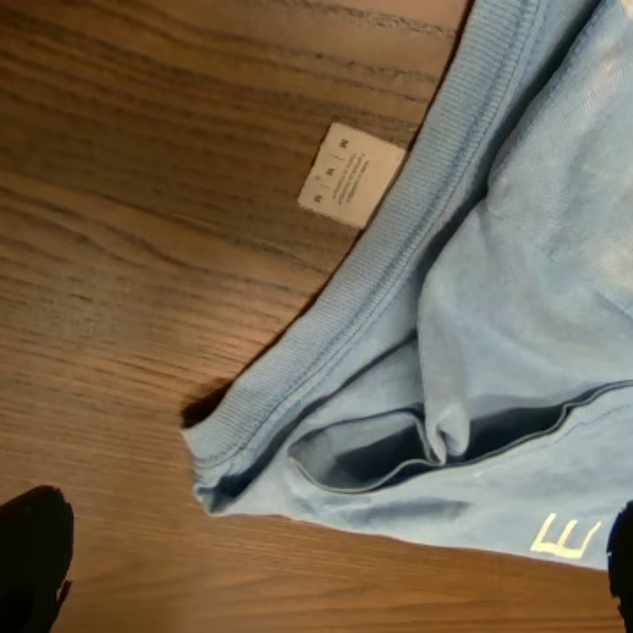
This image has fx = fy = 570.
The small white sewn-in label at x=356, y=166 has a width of 2.2 centimeters.
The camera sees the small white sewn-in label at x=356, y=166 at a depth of 16.3 centimeters.
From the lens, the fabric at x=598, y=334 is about 19.5 centimeters away.
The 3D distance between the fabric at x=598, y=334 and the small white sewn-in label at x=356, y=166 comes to 10.2 centimeters.
